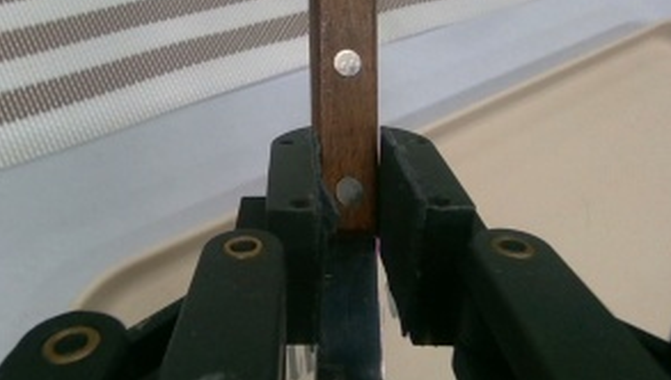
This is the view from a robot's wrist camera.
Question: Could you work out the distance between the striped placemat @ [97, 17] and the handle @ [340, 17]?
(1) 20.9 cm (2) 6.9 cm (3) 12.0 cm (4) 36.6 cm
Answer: 3

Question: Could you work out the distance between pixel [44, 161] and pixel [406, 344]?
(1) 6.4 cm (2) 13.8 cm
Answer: 2

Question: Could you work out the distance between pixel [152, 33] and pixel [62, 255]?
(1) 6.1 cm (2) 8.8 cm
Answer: 2

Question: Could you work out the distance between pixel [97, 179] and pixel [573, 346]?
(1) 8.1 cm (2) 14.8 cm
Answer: 2

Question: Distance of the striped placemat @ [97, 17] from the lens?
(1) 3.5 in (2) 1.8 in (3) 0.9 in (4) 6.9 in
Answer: 4

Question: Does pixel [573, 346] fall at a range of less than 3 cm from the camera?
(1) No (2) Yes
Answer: 1

